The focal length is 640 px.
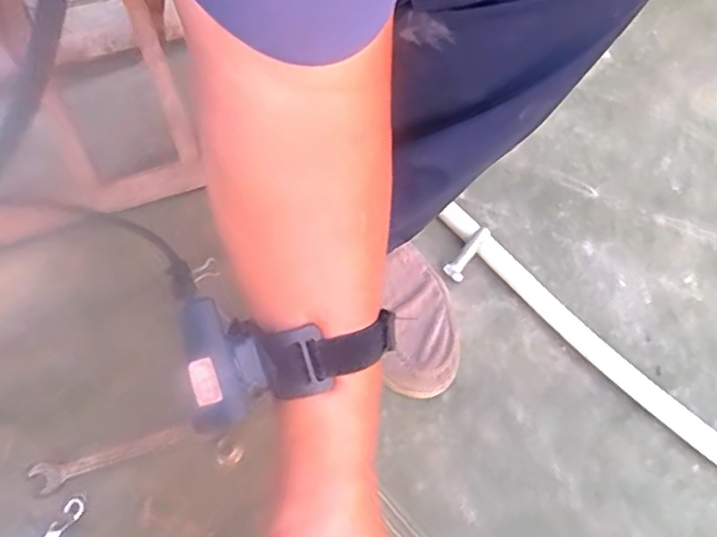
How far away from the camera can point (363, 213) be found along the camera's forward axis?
12.36 inches

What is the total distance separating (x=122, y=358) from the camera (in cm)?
57.2

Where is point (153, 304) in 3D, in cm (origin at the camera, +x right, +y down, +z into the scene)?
(-18.4, 3.3, 59.8)

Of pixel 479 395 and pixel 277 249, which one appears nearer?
pixel 277 249

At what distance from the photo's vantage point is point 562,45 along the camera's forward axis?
0.920ft

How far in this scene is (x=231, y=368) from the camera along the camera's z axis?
0.343 meters

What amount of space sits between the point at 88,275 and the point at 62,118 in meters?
0.148

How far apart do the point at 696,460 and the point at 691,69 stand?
1.531ft

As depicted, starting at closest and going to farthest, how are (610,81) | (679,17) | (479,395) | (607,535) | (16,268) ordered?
(607,535) < (479,395) < (16,268) < (610,81) < (679,17)

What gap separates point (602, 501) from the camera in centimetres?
49.7

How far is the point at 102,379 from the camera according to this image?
0.562 m

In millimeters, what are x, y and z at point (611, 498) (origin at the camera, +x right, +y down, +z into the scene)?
(204, 185, 497)

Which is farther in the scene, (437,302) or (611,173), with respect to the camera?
(611,173)

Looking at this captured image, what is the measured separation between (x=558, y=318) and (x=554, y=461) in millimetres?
127

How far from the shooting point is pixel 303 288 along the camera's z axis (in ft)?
1.031

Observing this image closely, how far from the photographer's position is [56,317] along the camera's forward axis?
598mm

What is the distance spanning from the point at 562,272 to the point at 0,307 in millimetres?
518

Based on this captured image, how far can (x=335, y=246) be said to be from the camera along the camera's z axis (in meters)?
0.309

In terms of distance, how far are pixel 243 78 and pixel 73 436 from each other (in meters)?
0.380

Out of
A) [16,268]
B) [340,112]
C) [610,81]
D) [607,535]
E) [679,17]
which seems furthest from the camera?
[679,17]

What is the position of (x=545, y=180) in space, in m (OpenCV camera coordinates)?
(0.199, -0.093, 0.658)

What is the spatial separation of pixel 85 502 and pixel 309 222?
34.3cm

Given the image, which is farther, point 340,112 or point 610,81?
point 610,81
